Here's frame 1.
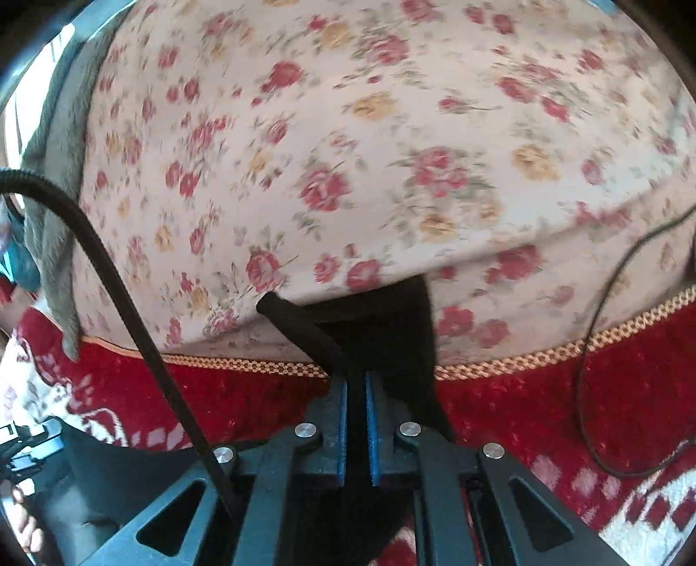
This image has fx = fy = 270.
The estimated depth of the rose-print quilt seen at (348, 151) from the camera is 12.9 cm.
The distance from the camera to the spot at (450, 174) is 11.7 cm.
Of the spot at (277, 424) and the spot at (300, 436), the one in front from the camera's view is the spot at (300, 436).
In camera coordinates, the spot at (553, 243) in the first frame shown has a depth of 10.9 cm.
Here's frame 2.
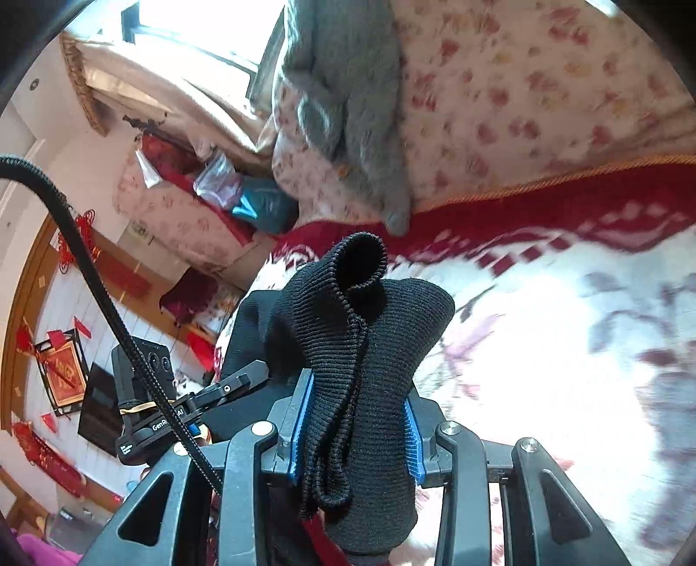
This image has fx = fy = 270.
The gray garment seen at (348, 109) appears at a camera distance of 38.0 cm.
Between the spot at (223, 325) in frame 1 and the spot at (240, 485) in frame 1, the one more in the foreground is the spot at (240, 485) in frame 1.
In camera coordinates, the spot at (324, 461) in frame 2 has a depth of 8.6 cm.
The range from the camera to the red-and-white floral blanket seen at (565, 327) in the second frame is 14.3 cm.
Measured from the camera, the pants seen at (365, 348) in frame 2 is 9.7 cm away.
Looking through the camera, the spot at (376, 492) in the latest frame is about 8.1 cm away.
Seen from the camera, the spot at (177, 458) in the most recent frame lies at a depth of 5.9 cm.
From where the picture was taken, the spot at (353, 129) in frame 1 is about 12.6 cm away.
